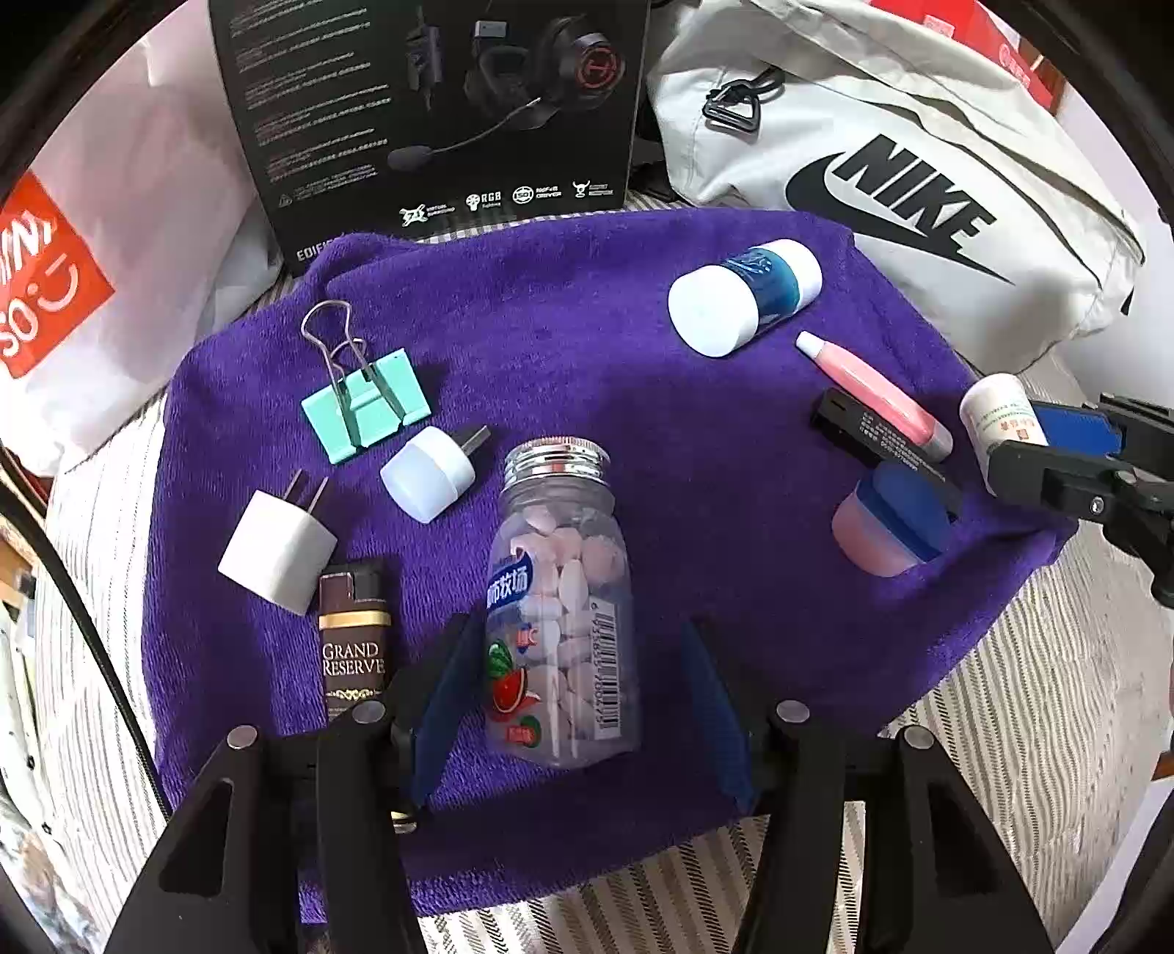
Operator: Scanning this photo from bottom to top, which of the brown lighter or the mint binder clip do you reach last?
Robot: the mint binder clip
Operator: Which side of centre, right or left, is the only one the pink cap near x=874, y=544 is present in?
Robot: right
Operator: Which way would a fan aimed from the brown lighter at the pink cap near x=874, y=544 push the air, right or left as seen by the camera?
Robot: right
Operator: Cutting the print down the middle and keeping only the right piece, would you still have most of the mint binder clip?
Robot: no
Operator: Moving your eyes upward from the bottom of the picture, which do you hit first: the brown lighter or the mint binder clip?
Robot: the brown lighter
